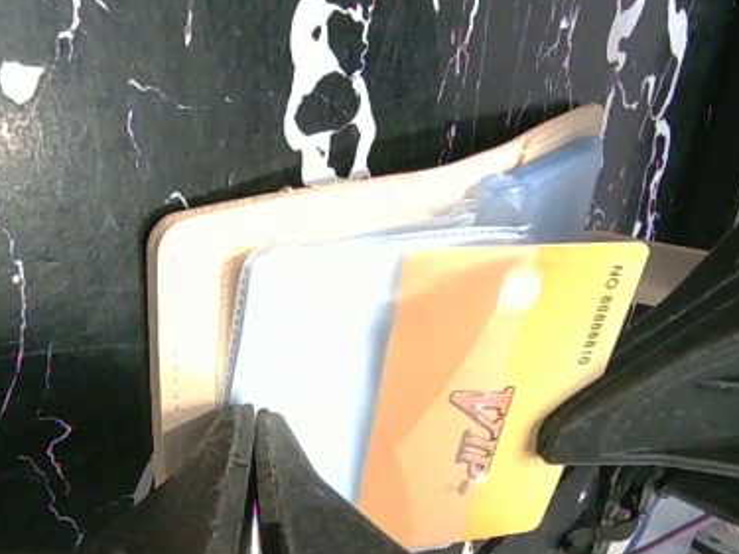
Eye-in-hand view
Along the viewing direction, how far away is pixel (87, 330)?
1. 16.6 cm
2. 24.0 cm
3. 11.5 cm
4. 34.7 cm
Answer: 3
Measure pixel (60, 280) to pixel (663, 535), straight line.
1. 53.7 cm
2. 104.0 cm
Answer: 1
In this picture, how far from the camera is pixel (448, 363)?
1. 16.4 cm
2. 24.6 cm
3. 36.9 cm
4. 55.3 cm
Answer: 1
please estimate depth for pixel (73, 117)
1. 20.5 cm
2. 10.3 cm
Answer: 2
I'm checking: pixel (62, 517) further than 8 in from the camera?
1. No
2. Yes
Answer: 1
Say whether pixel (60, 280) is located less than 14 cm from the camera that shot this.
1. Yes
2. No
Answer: 1
